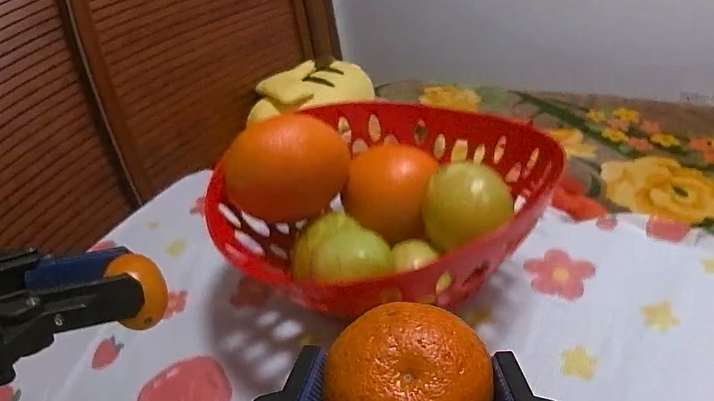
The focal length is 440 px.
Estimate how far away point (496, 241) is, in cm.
19.6
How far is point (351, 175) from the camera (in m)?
0.323
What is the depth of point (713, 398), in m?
0.208
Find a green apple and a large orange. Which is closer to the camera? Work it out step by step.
Green apple: at (467, 201), depth ≈ 26.5 cm
Large orange: at (408, 375), depth ≈ 9.9 cm
Comparison: 9.9 < 26.5
Closer to the camera: large orange
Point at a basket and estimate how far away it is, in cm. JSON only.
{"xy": [531, 162], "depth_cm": 30.4}
